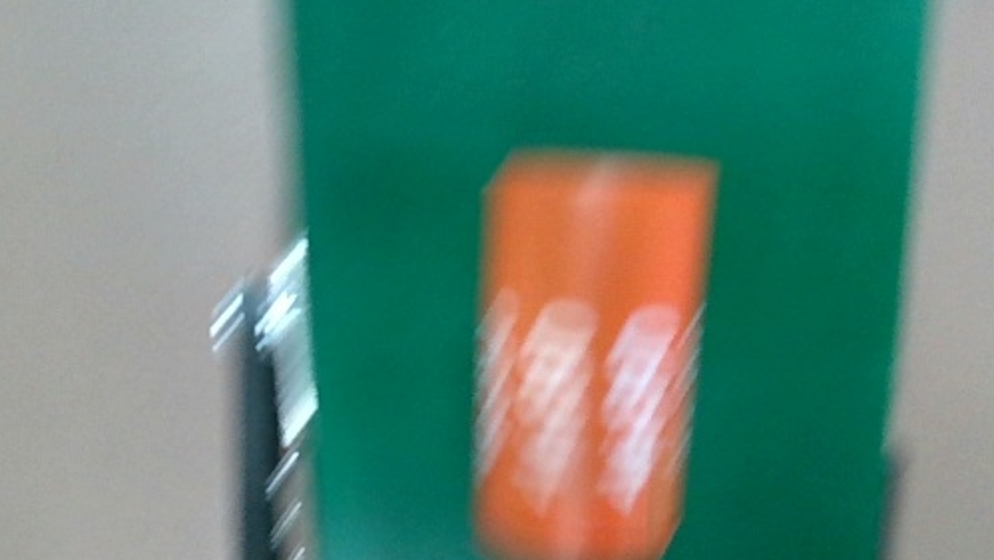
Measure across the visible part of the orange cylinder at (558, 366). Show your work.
Real size ≈ 5.4 cm
Edge pixels: (478, 361), (695, 375)
Size in pixels = √((695 − 478)² + (375 − 361)²) = 217 px
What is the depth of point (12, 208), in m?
0.25
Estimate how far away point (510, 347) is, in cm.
18.4
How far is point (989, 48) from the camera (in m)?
0.24
